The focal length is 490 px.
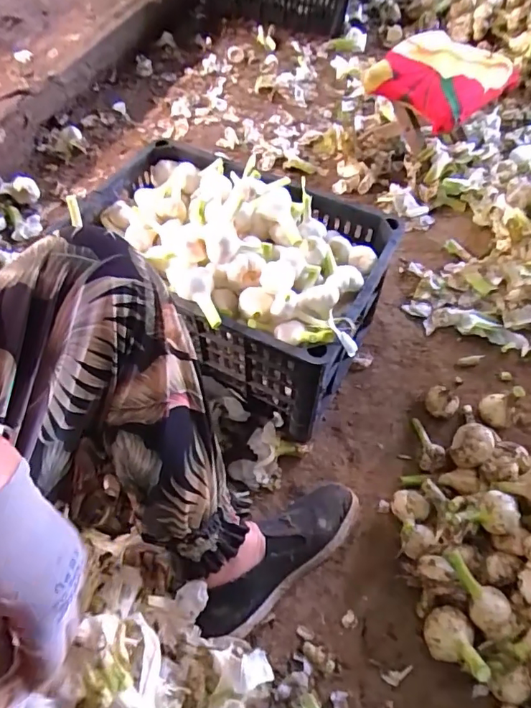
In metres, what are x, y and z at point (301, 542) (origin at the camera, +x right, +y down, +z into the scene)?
(0.043, 0.228, 0.588)

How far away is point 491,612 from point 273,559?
271 millimetres

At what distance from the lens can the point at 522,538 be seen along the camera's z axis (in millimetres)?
619

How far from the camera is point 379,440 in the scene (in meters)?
0.77

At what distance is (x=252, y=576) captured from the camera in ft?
1.89

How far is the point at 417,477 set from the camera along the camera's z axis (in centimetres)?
73.5

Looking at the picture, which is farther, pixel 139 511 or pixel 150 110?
pixel 150 110

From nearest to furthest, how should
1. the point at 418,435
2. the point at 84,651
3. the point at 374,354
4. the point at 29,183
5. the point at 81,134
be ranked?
the point at 84,651 < the point at 418,435 < the point at 374,354 < the point at 29,183 < the point at 81,134

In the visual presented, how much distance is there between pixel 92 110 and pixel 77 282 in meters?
0.97

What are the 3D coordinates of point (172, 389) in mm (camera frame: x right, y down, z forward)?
(-91, 35, 475)

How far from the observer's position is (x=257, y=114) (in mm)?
1192

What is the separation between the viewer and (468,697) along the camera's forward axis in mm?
597

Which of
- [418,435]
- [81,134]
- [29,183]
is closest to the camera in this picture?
[418,435]

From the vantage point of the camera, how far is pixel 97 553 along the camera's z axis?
55.3cm

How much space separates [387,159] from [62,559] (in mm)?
1051

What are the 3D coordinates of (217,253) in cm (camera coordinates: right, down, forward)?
(-5.9, -12.2, 59.3)

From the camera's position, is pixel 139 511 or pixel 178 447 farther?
pixel 139 511

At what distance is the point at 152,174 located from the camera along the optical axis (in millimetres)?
769

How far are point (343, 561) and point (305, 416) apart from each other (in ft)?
0.69

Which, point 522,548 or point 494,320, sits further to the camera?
point 494,320

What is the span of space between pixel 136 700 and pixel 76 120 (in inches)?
46.08

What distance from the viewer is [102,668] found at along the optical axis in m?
0.46

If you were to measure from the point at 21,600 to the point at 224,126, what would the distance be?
107.5 centimetres
